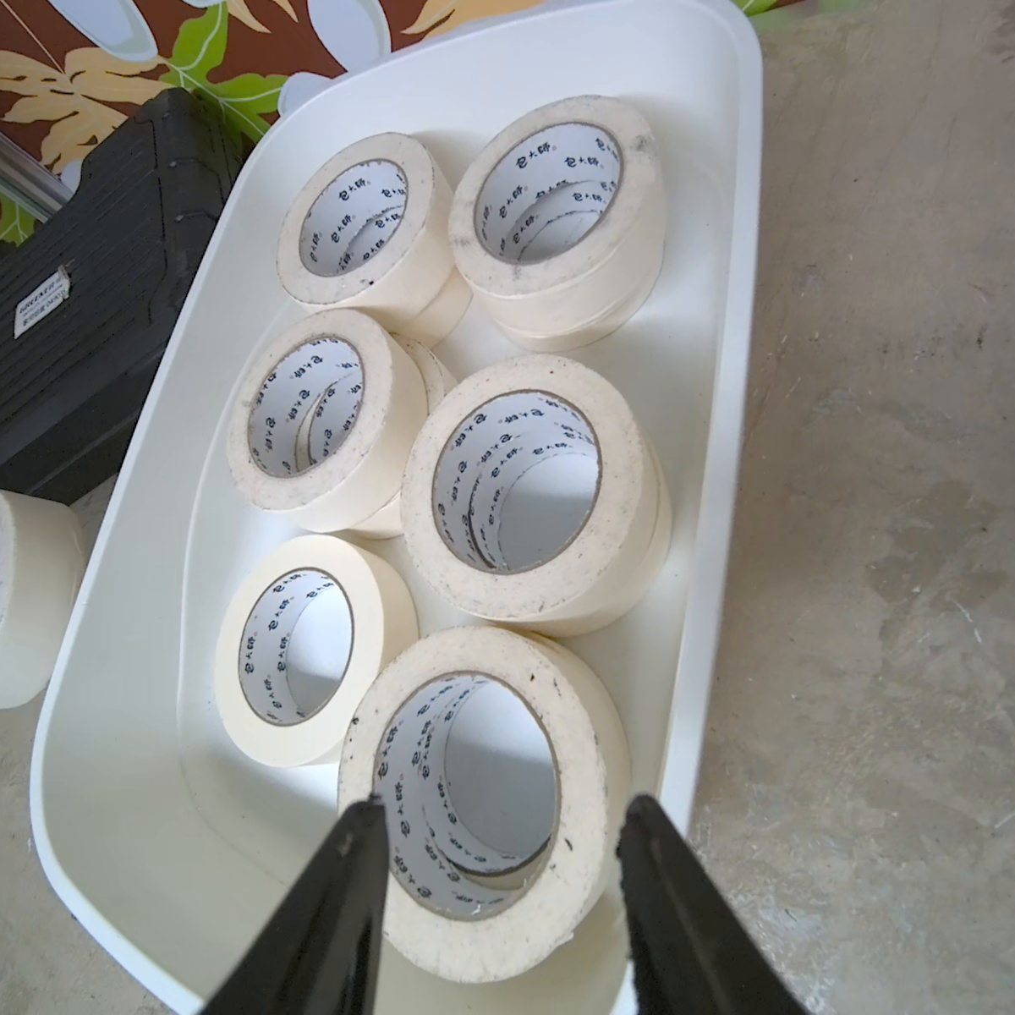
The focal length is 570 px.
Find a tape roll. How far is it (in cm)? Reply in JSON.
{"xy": [559, 195], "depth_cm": 35.9}
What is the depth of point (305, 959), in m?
0.063
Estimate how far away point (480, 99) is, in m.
0.360
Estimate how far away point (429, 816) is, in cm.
26.4
